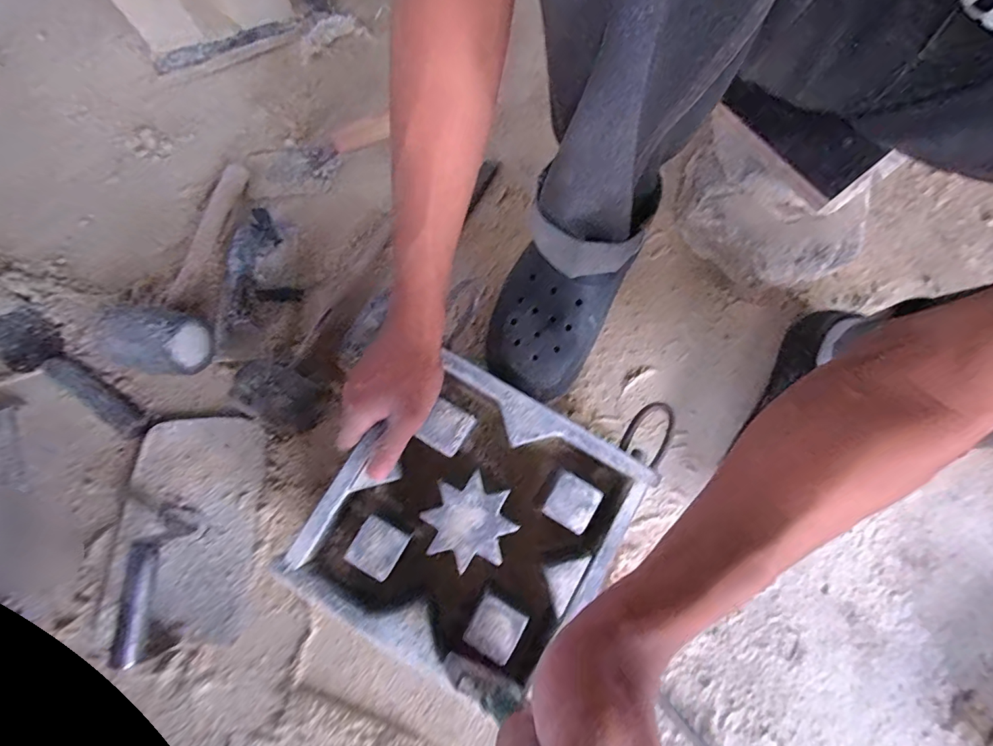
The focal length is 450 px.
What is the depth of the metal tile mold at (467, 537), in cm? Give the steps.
Opposite edges: (552, 408), (391, 656)
Physical size ≈ 26.3 cm
Size in the image = √((552 - 391)² + (656 - 408)²) = 296 px
Depth = focal length · physical size / size in the image = 450 · 26.3 / 296 = 40.0 cm
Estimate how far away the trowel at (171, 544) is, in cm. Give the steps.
Opposite edges: (179, 418), (155, 654)
Physical size ≈ 23.8 cm
Size in the image = √((179 - 155)² + (654 - 418)²) = 237 px
Depth = focal length · physical size / size in the image = 450 · 23.8 / 237 = 45.2 cm
